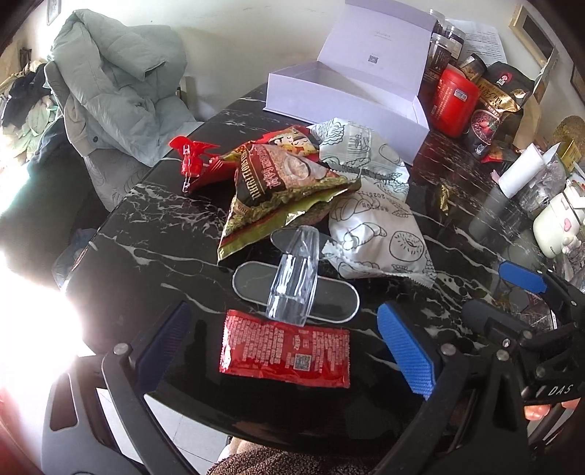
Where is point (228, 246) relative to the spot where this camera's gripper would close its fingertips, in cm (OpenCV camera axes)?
(-3.6, -2.7, 0.9)

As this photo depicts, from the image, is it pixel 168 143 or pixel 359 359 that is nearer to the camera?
pixel 359 359

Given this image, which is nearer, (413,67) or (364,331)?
(364,331)

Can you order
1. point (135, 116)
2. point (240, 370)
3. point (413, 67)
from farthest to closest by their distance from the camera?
point (135, 116) → point (413, 67) → point (240, 370)

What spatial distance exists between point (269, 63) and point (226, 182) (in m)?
0.65

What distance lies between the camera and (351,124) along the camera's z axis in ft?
0.58

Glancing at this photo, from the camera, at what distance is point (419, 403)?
0.10m

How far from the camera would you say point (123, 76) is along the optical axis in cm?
41.2

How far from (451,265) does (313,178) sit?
162 millimetres

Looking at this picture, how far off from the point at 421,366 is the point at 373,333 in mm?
70

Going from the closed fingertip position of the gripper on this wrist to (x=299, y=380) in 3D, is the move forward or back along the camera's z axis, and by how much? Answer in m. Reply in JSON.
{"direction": "back", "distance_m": 0.028}

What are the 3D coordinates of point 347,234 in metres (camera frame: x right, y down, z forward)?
(0.038, 0.000, 0.133)

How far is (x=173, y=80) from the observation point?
60.0cm

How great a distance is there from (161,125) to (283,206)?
29.74 inches

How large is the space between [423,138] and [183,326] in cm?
30.5

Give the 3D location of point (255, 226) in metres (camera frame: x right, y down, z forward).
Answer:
(-0.019, -0.005, 0.137)

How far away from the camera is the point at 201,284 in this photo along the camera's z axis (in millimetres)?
138

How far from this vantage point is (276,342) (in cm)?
11.4

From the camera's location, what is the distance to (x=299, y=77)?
337 millimetres

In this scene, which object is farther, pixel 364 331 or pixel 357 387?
pixel 364 331

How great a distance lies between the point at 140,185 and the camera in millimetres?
183

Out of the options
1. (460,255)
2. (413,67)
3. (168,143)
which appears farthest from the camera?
(168,143)

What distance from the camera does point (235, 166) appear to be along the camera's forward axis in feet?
0.56

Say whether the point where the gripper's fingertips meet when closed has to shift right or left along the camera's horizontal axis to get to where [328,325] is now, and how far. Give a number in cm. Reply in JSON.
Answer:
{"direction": "right", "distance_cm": 2.8}

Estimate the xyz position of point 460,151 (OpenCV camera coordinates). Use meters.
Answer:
(0.380, -0.179, 0.352)

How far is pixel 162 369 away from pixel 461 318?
216mm

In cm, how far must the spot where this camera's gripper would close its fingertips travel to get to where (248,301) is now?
2.5
